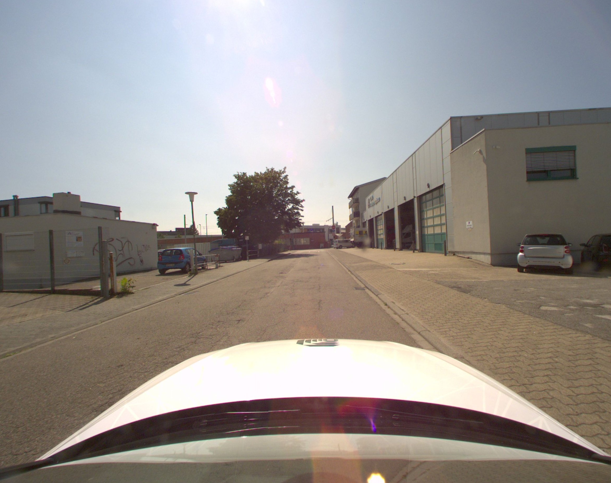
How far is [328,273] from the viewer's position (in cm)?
1291

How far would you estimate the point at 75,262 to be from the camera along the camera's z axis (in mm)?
13814

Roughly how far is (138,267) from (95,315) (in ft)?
41.1

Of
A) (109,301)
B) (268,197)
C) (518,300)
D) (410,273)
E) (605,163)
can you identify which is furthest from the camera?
(268,197)

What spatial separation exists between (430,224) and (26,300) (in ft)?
72.3

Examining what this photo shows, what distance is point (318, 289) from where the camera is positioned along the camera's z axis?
865 centimetres

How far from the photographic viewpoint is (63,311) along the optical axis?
7.10 meters

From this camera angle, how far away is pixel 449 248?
16463 mm

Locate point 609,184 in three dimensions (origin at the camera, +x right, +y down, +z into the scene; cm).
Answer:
(1502, -276, 1203)

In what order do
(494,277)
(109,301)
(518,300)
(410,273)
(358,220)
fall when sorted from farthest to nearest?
(358,220)
(410,273)
(494,277)
(109,301)
(518,300)

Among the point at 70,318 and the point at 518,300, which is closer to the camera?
the point at 518,300

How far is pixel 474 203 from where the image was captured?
531 inches

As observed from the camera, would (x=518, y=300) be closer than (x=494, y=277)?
Yes

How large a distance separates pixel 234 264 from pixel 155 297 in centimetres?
1176

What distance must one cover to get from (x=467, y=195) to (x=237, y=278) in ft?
43.9

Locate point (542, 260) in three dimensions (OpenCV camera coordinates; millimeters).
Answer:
(8995, 689, 9309)

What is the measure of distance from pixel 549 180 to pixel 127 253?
24253 millimetres

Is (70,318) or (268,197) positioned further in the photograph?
(268,197)

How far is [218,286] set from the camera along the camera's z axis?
408 inches

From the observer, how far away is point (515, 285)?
693cm

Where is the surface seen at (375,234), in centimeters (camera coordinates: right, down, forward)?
(1063, -109, 3828)

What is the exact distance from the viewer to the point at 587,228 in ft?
39.6

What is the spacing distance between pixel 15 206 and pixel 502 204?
66.5 metres
